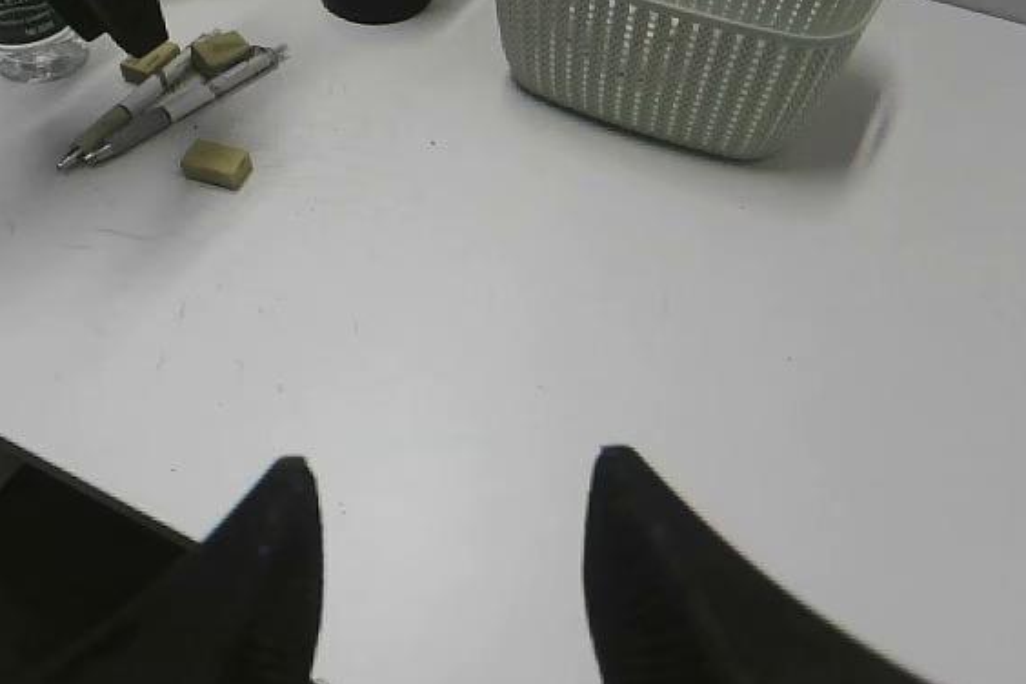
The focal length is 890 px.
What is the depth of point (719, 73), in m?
0.461
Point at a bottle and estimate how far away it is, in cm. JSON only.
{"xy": [8, 8], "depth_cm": 51.4}
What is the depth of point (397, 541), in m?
0.367
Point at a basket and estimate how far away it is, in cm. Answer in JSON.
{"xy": [699, 26], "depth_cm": 44.6}
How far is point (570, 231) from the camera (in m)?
0.477
